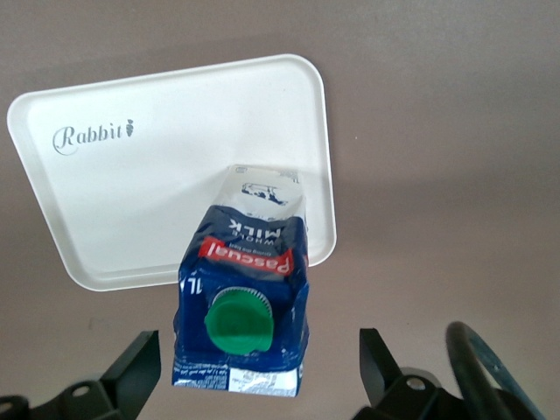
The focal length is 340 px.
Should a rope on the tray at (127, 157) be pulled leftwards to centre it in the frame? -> no
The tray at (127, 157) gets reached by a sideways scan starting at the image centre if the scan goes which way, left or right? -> left
